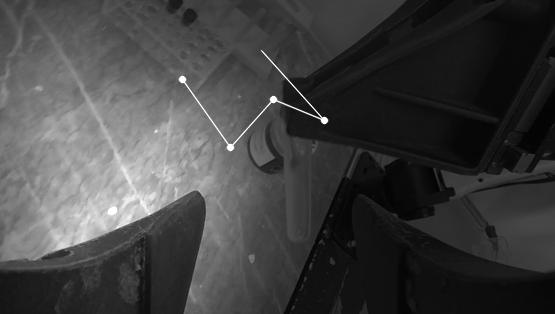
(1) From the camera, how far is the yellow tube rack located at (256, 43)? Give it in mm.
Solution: 488 mm.
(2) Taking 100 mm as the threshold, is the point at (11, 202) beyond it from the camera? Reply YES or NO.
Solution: YES.
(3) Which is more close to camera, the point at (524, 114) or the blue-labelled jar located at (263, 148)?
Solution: The point at (524, 114).
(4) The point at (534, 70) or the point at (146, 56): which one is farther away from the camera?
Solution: The point at (146, 56).
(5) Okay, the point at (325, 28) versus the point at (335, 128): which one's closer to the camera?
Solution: The point at (335, 128).
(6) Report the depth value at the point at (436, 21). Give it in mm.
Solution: 112 mm.
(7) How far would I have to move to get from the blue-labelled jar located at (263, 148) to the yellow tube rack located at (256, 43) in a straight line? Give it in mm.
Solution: 184 mm.
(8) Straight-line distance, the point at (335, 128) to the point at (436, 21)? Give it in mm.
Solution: 53 mm.
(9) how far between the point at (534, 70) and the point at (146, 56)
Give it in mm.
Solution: 376 mm.
